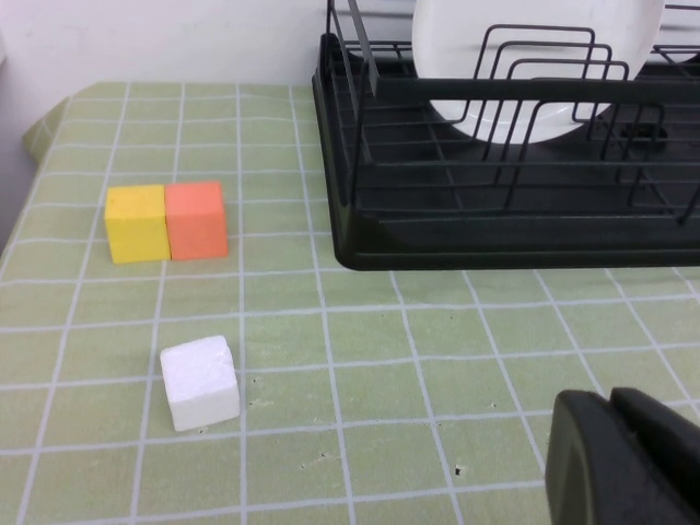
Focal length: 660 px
Query: Looking at this photo, what's the depth of the white plate at (536, 56)?
Result: 543 millimeters
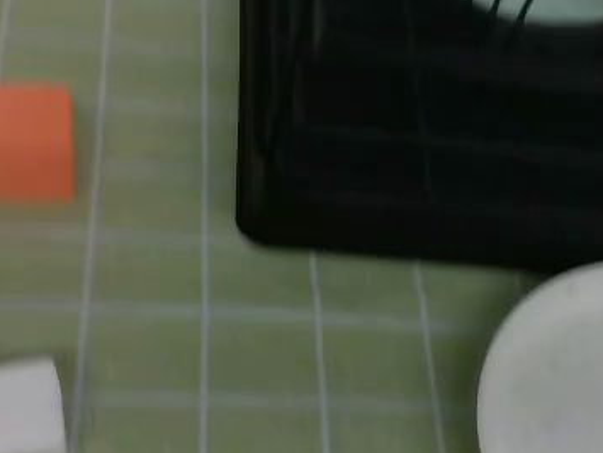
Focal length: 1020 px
Query: Looking at this photo, what's the depth of the rack at (484, 204)?
Result: 482 millimeters
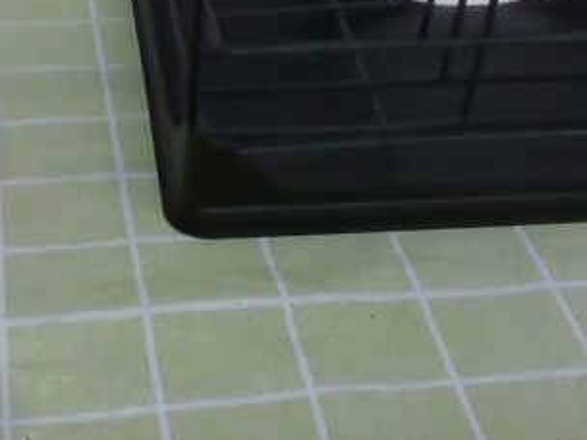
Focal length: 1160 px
Query: Looking at this photo, what's the depth of the rack at (435, 190)?
Result: 459 millimeters
